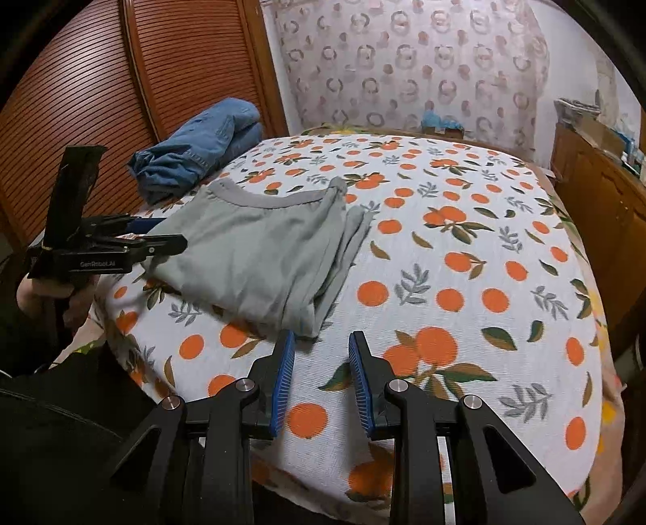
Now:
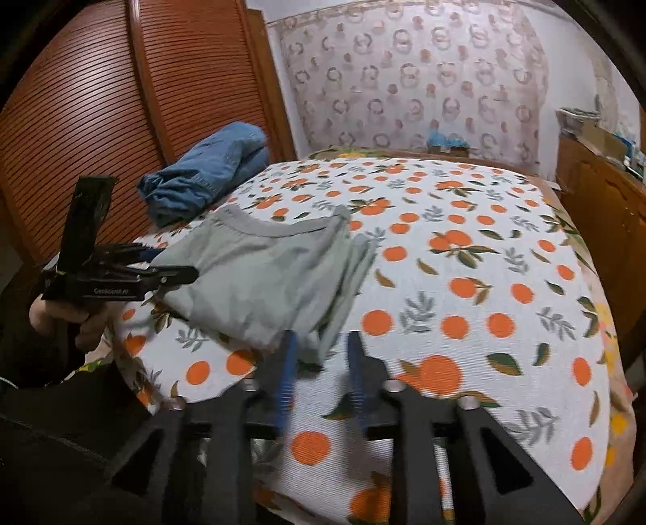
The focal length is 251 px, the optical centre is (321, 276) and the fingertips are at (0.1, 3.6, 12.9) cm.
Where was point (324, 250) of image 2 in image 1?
[319, 222]
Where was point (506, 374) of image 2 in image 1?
[501, 348]
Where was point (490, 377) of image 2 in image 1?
[486, 351]
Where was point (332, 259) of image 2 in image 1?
[328, 230]
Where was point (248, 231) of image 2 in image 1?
[241, 203]
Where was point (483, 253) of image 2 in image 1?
[478, 230]
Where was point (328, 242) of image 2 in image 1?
[323, 214]
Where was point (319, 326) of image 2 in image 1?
[315, 298]
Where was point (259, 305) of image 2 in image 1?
[254, 278]
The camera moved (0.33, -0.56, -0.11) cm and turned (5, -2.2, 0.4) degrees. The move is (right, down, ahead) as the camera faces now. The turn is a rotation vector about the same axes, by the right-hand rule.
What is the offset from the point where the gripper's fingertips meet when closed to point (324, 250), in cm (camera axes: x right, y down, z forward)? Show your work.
Same point in image 1: (319, 222)
Lens distortion: small
Corrected for the turn = (319, 222) rotated by (-5, 2.2, -0.4) degrees = (328, 245)
Parallax in y = 245 - 250 = -5 px, too small to triangulate
Depth by eye ≈ 19.3 cm
Right of the camera = (x - centre x) * depth / focal length = (324 - 321) * 19.3 / 251 = 0.2 cm
Down from the camera = (y - centre y) * depth / focal length = (250 - 276) * 19.3 / 251 = -2.0 cm
Offset = (right, down, depth) - fingertips = (0.2, -2.0, 19.3) - (0.1, 3.6, 12.9) = (0.1, -5.6, 6.4) cm
Between the fingers? no
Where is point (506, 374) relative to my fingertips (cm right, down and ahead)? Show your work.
Same point in image 1: (501, 348)
Lens distortion: too large to triangulate
Depth by eye ≈ 11.4 cm
Right of the camera ≈ 11.4 cm
Down from the camera ≈ 6.0 cm
Offset = (right, down, depth) - fingertips = (11.4, 6.0, 11.4) - (0.1, 3.6, 12.9) = (11.3, 2.4, -1.5) cm
Between the fingers? no
